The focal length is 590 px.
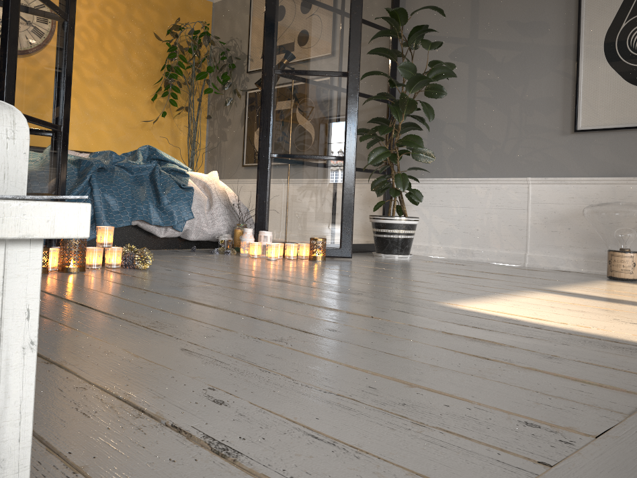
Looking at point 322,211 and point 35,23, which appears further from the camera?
point 322,211

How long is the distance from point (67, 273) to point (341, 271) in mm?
1327

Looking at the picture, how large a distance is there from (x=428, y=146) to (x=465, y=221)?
667 mm

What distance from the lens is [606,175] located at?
368 cm

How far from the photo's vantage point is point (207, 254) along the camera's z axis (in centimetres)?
381

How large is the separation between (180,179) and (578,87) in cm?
271

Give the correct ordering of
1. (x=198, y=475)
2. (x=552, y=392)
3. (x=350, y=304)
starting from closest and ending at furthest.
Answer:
(x=198, y=475)
(x=552, y=392)
(x=350, y=304)

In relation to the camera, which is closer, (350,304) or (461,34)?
(350,304)

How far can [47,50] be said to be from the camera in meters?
2.67

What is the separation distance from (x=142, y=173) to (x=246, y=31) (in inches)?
113

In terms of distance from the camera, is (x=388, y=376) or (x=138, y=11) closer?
(x=388, y=376)

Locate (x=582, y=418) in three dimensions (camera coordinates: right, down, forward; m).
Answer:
(0.43, 0.29, 1.01)

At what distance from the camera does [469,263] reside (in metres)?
4.04

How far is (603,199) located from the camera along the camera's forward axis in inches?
145

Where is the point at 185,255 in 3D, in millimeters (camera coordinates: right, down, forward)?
(-817, 101, 3652)

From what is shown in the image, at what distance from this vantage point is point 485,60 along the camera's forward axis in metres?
4.24

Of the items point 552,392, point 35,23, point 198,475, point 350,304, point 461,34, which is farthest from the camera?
point 461,34

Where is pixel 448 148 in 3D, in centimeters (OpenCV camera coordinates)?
(98, -68, 447)

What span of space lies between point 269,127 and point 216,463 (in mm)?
3243

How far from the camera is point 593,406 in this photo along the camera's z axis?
1073mm

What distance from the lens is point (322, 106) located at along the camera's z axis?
12.6 feet

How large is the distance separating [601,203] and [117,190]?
2.85 m

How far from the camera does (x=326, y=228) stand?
3.89m
